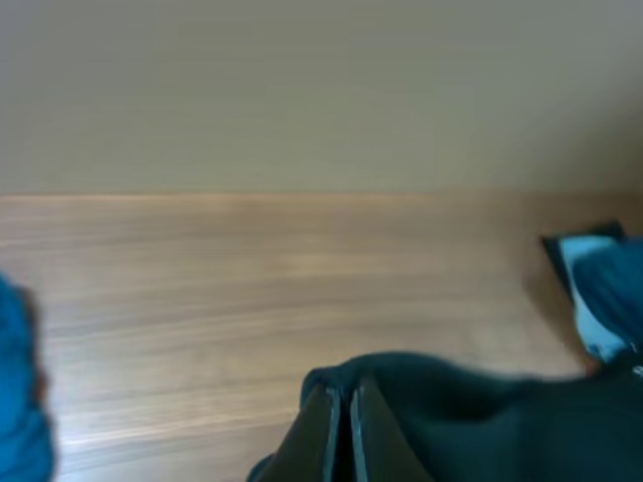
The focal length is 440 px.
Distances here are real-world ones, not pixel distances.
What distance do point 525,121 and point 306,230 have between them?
41.6 cm

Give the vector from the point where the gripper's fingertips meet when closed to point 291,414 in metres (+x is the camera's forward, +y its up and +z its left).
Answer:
(0.427, -0.174, 0.041)

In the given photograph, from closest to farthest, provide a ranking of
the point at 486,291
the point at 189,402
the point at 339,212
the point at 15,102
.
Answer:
the point at 189,402
the point at 15,102
the point at 486,291
the point at 339,212

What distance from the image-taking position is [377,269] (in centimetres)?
68.0

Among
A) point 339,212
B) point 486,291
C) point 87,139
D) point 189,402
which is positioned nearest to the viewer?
point 189,402

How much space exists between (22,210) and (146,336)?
29.0 centimetres

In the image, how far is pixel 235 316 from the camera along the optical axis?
59.7 centimetres

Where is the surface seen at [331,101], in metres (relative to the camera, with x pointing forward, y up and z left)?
(0.632, 0.203, -0.015)

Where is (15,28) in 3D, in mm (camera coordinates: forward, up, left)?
(501, 235, 338)

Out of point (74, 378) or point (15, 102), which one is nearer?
point (74, 378)

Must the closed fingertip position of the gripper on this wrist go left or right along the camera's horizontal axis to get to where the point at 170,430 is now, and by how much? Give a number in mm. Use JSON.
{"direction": "left", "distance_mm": 173}

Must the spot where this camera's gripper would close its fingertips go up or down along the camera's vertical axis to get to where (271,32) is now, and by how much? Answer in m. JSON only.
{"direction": "up", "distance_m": 0.292}

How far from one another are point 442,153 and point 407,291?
0.845 feet

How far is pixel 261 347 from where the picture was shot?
22.54 inches

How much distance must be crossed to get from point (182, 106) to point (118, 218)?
203mm

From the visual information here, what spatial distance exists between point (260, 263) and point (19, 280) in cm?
31.2

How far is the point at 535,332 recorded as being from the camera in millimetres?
643

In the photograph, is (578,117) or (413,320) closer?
(413,320)

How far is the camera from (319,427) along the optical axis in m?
0.069

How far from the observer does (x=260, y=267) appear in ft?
2.148

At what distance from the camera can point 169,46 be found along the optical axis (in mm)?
539

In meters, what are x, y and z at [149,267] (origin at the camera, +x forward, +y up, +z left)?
(0.629, -0.037, 0.242)

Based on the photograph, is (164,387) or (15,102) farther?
(15,102)

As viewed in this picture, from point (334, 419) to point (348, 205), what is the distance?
0.699 metres

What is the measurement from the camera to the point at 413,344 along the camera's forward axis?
1.982 feet

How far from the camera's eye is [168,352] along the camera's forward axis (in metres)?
0.552

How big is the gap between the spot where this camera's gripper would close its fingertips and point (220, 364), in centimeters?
48.9
